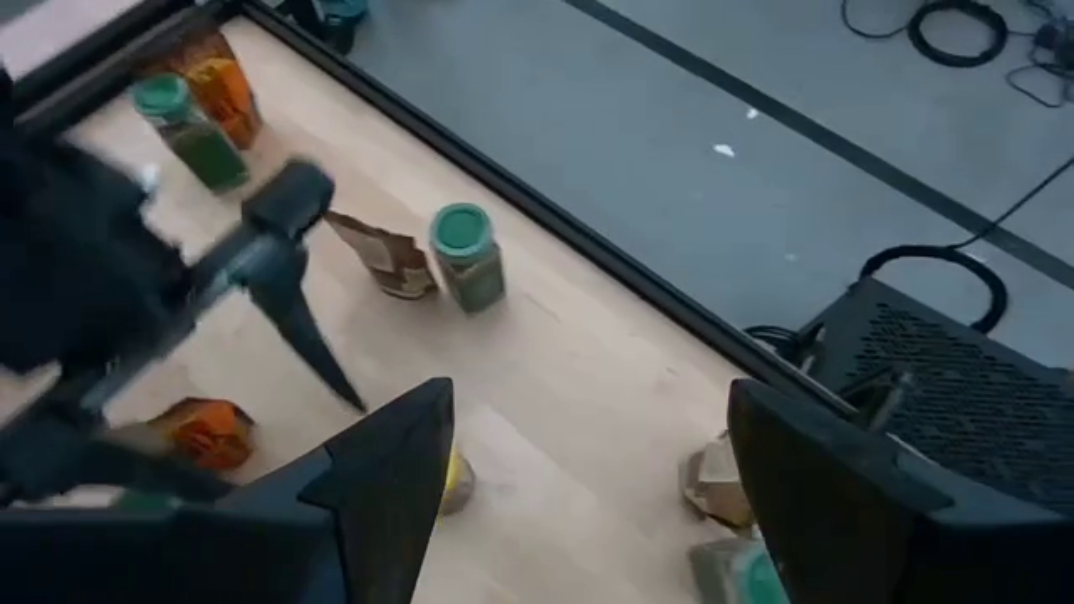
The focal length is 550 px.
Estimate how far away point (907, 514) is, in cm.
6.1
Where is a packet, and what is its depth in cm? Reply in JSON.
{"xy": [393, 259], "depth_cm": 42.3}
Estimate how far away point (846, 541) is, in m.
0.071
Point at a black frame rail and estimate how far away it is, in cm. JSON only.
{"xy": [84, 78], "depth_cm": 57.2}
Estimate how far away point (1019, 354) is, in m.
0.741
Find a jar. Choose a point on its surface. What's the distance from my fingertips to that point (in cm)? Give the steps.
Where the fingertips would meet: at (591, 395), depth ≈ 10.9 cm
Jar: at (198, 143), depth ≈ 47.2 cm
Forward = object depth − fingertip depth = 47.2 − 10.9 = 36.3 cm
Right of the fingertips ≈ -30.8 cm
Down from the fingertips ≈ -15.8 cm
Straight-line distance = √(forward² + right² + down²) = √(36.3² + (-30.8)² + (-15.8)²) = 50.2 cm
